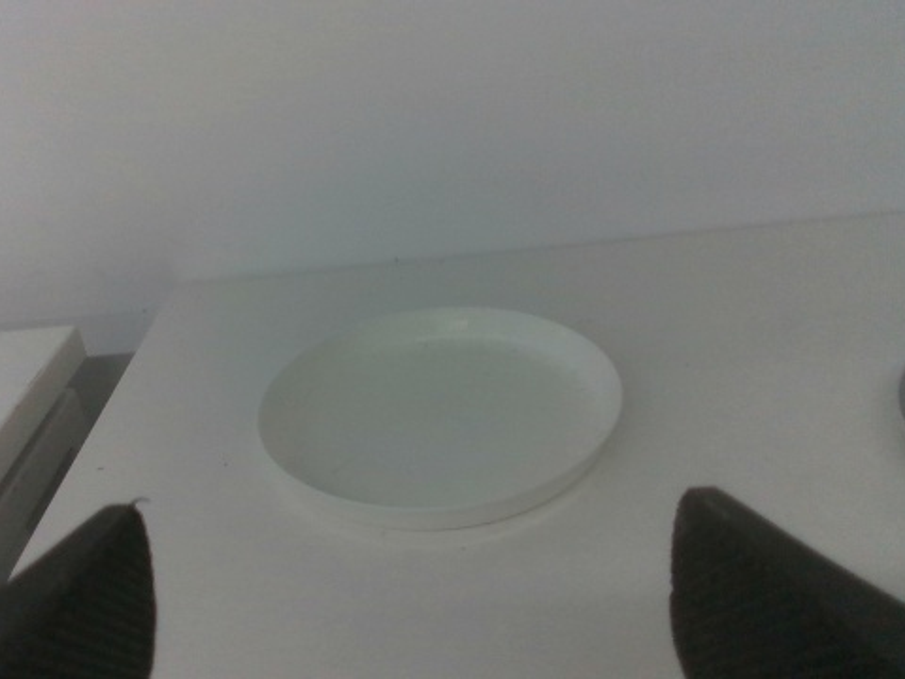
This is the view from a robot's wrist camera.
Q1. Estimate how far the white bowl at column 436, row 417 sits to the left or right of the gripper tips. (Unit: cm)
A1. 2.4 cm to the right

Q2. What distance separates the white bowl at column 436, row 417 from the camera in cm?
A2. Roughly 44.6 cm

